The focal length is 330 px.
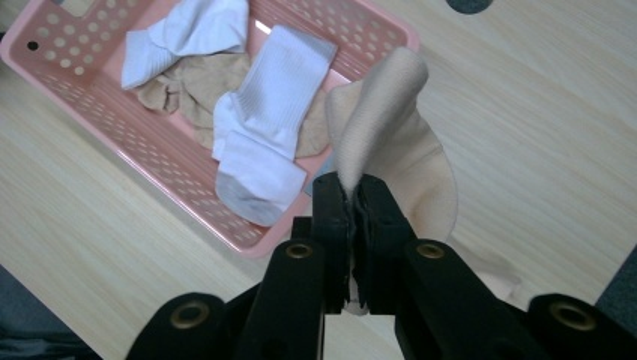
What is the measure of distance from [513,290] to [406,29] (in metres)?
0.239

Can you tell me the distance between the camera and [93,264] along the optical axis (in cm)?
33.6

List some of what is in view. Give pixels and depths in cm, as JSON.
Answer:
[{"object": "beige sock", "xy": [379, 113], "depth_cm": 10.8}]

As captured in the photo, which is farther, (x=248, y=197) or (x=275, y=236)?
(x=248, y=197)

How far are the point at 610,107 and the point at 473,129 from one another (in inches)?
4.86

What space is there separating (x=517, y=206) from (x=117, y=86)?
0.423 m

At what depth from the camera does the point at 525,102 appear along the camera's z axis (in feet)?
1.007

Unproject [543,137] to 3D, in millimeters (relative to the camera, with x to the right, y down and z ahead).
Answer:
(210, -40, 302)

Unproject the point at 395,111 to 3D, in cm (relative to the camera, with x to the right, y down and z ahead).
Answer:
(2.7, -2.3, 11.2)

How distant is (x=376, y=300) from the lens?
0.080 metres

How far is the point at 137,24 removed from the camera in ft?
1.170

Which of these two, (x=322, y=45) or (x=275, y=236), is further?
(x=322, y=45)

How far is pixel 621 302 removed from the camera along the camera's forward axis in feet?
2.789

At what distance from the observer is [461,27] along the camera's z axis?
12.64 inches

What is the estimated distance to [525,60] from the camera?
0.311 metres

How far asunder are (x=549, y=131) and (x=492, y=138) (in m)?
0.052

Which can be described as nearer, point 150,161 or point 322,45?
point 150,161

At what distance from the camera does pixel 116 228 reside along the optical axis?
337 millimetres
